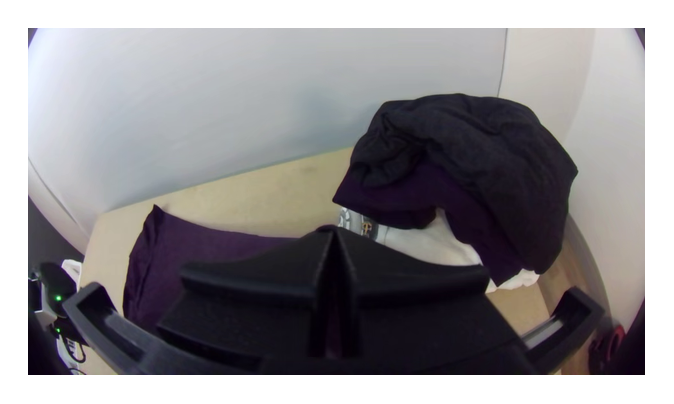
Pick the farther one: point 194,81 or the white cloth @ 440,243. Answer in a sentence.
Of the pair point 194,81 and the white cloth @ 440,243, the one farther out is point 194,81.
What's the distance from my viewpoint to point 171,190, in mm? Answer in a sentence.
Along the camera's viewing axis, point 171,190 is 496 mm out.
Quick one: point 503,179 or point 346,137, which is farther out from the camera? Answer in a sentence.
Of point 346,137 and point 503,179, the one sitting further away is point 346,137.
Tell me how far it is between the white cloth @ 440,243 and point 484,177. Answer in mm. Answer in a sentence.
distance from the white cloth @ 440,243 to point 484,177 is roughly 104 mm
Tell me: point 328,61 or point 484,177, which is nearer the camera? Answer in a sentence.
Between point 328,61 and point 484,177, the one that comes first in depth is point 484,177.
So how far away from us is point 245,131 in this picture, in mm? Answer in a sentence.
Along the camera's viewing axis, point 245,131 is 449 mm out.
